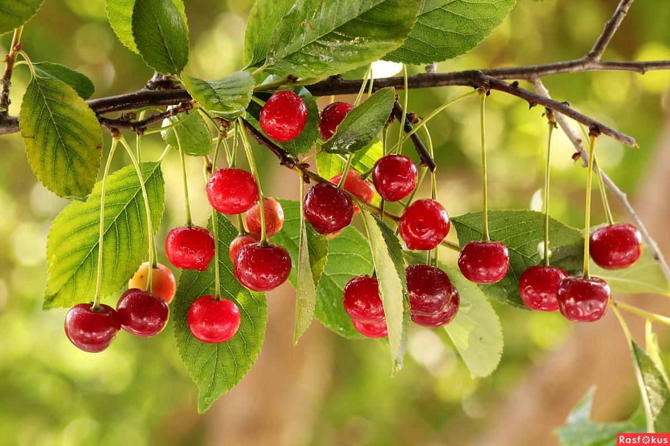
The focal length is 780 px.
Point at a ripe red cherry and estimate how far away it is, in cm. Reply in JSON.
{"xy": [91, 327], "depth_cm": 27.3}
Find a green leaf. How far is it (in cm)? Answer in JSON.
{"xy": [232, 351], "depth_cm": 30.1}
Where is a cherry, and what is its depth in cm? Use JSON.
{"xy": [583, 298], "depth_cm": 27.7}
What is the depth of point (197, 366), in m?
0.296
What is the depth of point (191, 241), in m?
0.285
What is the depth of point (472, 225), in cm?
30.8
